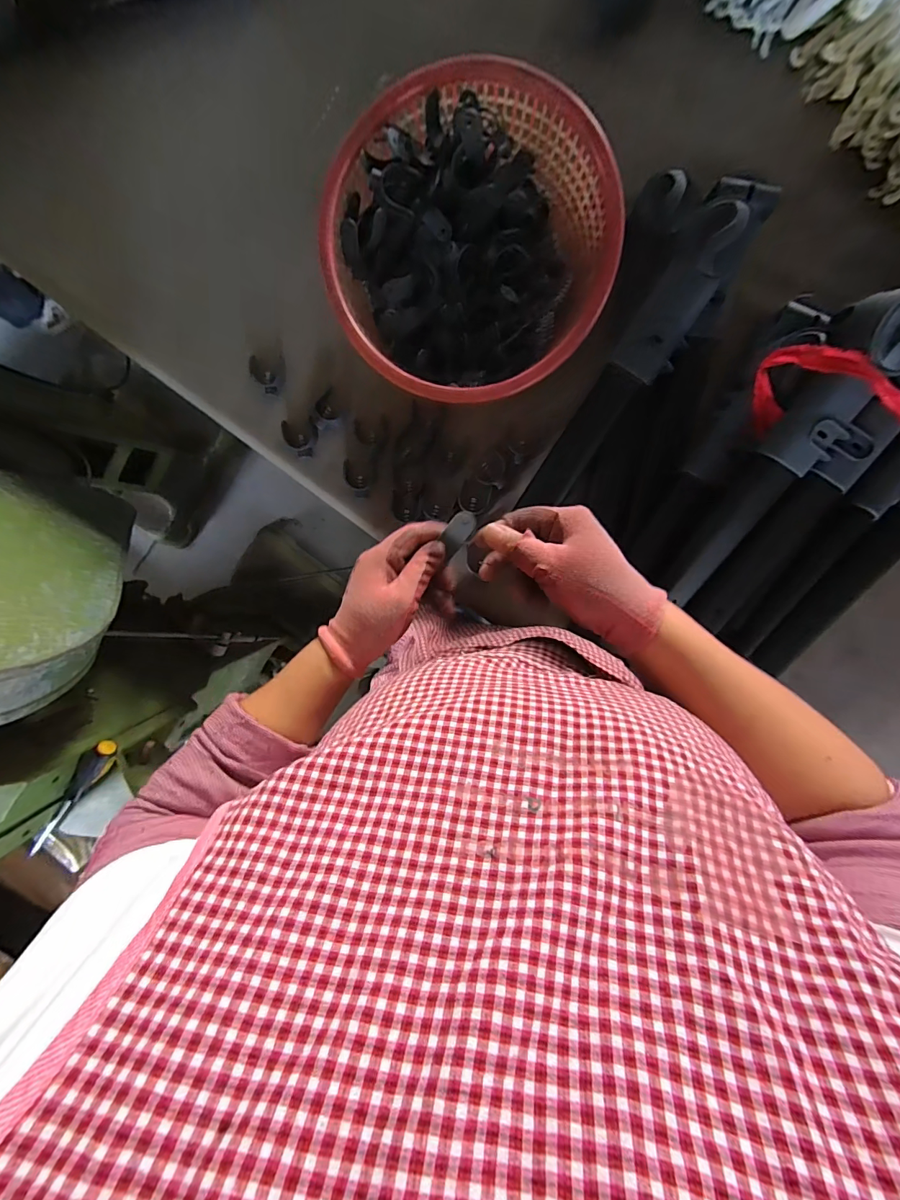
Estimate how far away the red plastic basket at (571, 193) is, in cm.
48.1
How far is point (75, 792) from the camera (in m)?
0.59
